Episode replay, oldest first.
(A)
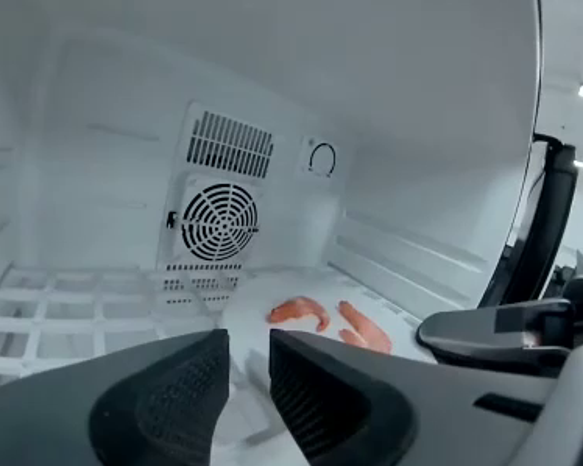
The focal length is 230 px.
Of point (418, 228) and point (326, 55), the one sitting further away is point (418, 228).
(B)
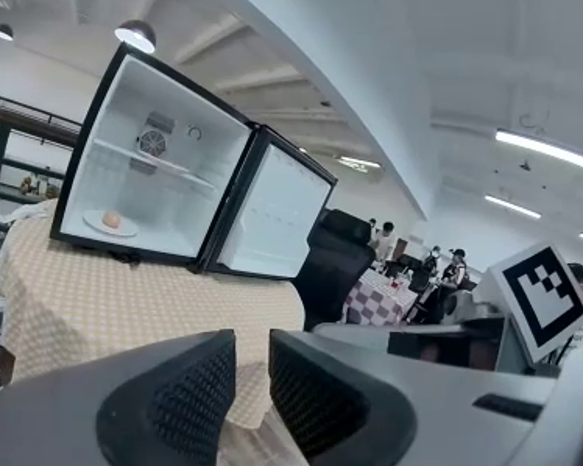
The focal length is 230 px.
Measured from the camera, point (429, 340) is 5.2 inches away.
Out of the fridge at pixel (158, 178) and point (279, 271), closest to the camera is the fridge at pixel (158, 178).
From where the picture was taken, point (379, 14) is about 76.5 inches away.
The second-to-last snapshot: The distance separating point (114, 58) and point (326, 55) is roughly 6.0 inches.
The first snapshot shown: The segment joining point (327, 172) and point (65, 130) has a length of 11.3 inches.
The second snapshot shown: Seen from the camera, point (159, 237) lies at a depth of 25.4 inches.
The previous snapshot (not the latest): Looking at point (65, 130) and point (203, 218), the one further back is point (203, 218).
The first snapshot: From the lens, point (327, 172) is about 12.0 inches away.
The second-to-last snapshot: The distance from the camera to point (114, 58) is 4.6 inches.
